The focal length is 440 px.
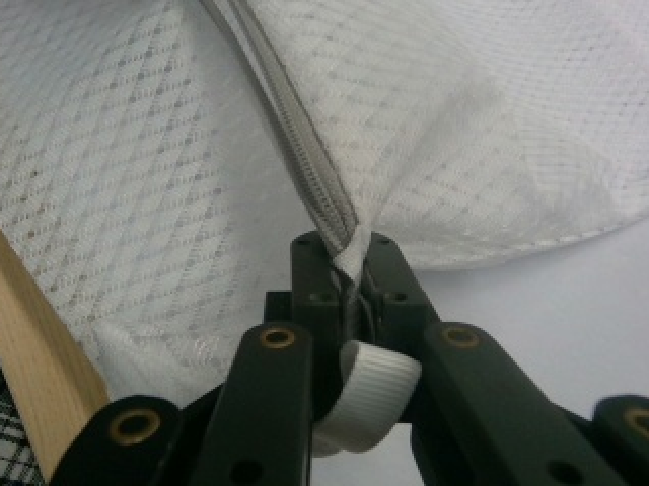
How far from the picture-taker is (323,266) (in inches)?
3.68

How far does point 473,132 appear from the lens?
0.609 feet

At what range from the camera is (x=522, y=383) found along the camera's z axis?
0.206 ft

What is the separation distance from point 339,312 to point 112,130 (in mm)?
118

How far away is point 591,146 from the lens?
0.672 ft

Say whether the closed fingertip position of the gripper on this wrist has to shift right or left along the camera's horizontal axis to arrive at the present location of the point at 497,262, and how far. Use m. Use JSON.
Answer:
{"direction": "right", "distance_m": 0.063}

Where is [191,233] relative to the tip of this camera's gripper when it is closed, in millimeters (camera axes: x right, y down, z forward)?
(-46, -9, 27)

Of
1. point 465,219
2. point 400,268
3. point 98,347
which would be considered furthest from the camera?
point 465,219

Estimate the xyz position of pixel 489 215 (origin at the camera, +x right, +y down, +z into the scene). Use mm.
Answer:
(63, -11, 172)

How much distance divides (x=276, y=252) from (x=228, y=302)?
23 millimetres

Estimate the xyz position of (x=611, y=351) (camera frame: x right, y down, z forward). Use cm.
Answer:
(10.8, 4.1, 17.1)

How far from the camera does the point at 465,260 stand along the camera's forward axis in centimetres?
16.7

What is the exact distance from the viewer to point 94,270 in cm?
14.0

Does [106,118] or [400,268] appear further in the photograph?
[106,118]

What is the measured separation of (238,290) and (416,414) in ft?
0.250

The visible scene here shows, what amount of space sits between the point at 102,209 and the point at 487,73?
7.02 inches

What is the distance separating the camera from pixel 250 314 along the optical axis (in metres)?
0.136

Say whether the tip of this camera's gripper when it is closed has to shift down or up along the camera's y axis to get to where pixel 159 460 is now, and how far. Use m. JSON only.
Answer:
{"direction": "down", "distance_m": 0.019}

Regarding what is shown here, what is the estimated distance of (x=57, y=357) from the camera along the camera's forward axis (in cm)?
13.5

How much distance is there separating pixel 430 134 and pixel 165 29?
0.109m

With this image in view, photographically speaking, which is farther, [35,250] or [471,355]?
[35,250]

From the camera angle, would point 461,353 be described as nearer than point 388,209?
Yes

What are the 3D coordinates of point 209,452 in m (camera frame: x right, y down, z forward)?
(-0.013, 0.024, 0.049)

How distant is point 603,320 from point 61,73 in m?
0.226

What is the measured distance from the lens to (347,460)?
13.5cm

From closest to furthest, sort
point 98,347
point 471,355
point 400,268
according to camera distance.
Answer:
1. point 471,355
2. point 400,268
3. point 98,347

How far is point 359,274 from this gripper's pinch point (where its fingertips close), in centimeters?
1.9
